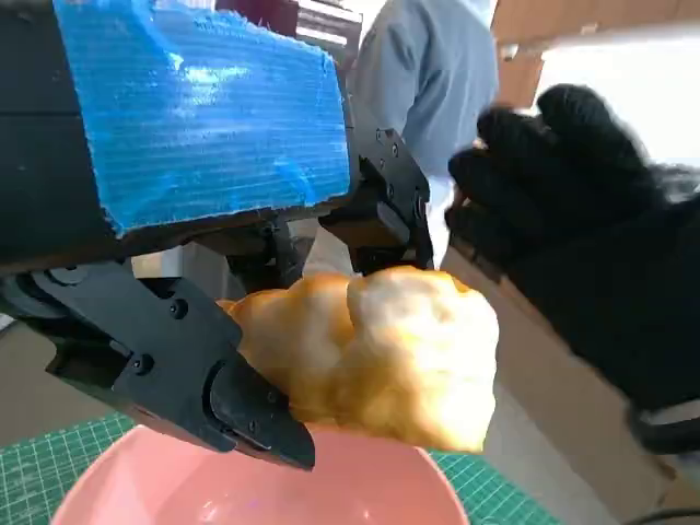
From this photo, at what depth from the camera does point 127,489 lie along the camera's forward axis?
0.218 metres

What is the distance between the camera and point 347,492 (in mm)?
287

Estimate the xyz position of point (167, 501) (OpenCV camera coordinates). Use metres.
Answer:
(-0.103, 0.135, 0.243)

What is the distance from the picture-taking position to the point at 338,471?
29.1 cm

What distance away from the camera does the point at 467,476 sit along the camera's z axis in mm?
376

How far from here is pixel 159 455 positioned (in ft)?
0.790

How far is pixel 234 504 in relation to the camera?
0.905 feet

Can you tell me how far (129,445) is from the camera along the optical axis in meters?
0.224

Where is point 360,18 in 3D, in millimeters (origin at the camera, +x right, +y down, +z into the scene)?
(33, -698, 1202)

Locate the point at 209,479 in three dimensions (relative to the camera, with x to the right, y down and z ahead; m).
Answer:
(-0.088, 0.135, 0.268)

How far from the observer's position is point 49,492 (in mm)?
295

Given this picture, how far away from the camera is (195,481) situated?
10.26 inches
